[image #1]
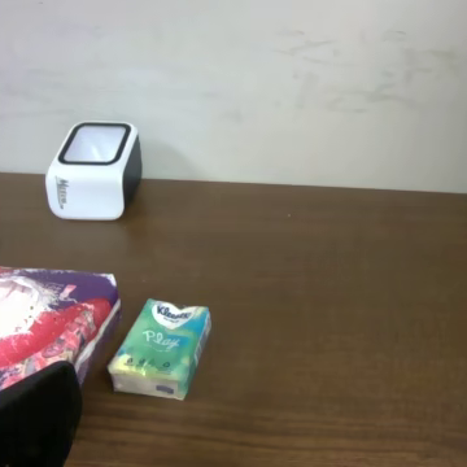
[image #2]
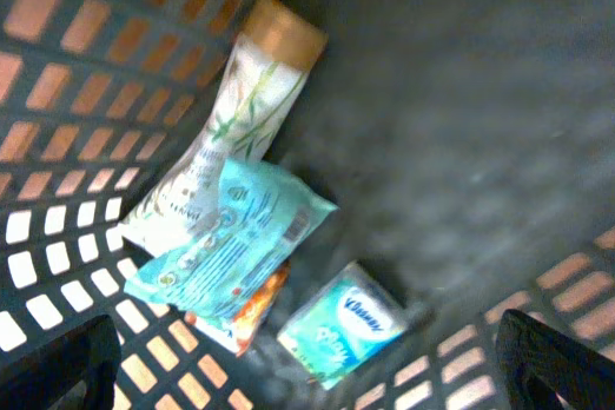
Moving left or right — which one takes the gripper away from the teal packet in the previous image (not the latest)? right
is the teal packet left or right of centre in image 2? left
